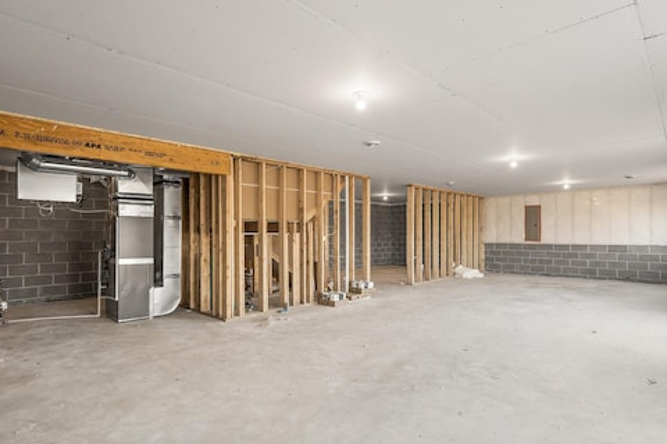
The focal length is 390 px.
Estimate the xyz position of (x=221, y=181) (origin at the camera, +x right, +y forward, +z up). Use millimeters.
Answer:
(-1569, 5629, 548)

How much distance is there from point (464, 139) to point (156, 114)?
3.45 metres

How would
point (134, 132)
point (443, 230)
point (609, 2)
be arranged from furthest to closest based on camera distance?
point (443, 230) → point (134, 132) → point (609, 2)

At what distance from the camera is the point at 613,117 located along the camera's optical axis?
393 cm

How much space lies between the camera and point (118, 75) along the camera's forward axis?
294cm

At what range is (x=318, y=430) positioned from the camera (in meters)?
2.22

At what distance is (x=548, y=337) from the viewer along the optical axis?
13.7 ft

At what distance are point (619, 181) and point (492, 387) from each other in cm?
770

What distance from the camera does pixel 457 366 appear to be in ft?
10.8

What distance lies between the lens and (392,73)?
2.89m

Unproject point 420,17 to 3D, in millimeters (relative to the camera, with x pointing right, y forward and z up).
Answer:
(467, 2162, 1080)

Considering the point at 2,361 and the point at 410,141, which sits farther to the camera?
the point at 410,141

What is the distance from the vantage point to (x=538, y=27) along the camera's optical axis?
224 cm

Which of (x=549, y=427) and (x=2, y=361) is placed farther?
(x=2, y=361)

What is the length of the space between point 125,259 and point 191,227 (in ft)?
3.81

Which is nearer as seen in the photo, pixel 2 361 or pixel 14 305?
pixel 2 361

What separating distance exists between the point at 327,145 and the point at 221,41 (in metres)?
2.74

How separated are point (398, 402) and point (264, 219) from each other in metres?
3.76

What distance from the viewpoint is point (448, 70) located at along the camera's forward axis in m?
2.83

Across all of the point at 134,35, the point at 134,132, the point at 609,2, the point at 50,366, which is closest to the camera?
the point at 609,2

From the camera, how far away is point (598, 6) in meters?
2.03

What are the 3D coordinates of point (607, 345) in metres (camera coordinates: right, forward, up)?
(2.81, 3.86, -1.27)

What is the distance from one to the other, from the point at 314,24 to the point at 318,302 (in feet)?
16.1
